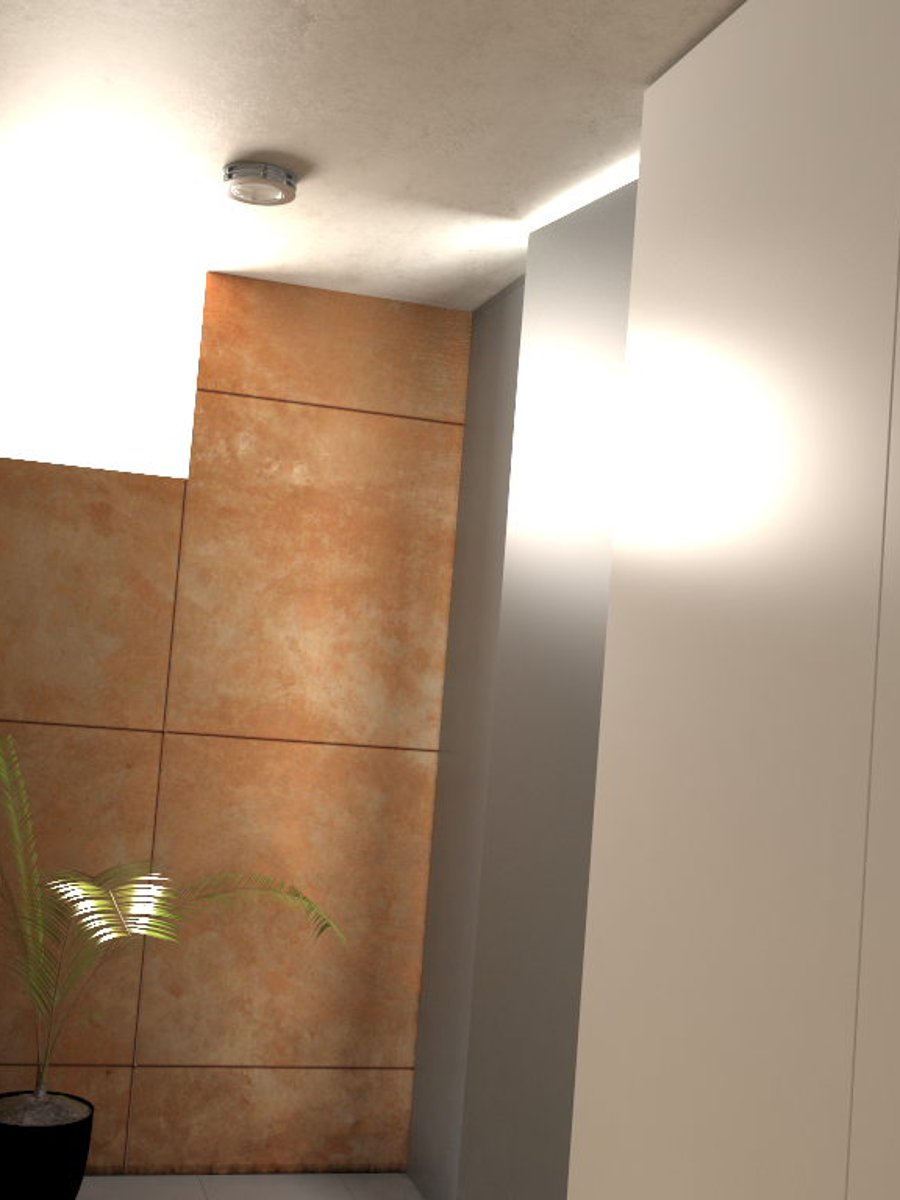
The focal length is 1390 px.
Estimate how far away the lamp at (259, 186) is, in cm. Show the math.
Edge pixels: (224, 181), (296, 184)
Physical span ≈ 16.5 cm
Apparent span = sqrt((296 - 224)^2 + (184 - 181)^2) = 72 px
Distance = focal length * physical span / apparent span = 1390 * 16.5 / 72 = 318.5 cm
